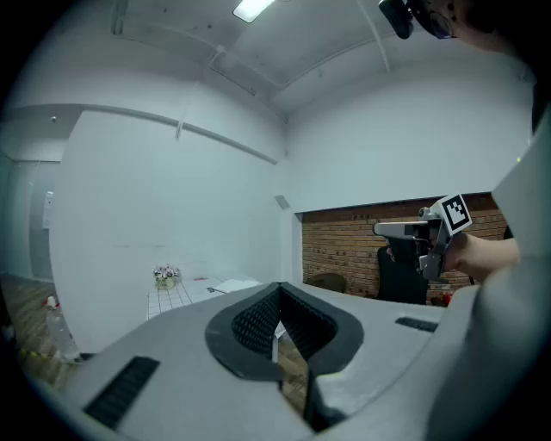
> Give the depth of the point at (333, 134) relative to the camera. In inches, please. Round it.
55 inches.
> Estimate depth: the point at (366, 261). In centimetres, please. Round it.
122 centimetres.
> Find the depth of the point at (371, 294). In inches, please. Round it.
44 inches.
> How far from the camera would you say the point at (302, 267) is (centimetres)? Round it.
181 centimetres.
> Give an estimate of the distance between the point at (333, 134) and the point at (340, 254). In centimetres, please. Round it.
150 centimetres.
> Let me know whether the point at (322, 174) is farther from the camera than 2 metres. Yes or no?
No.
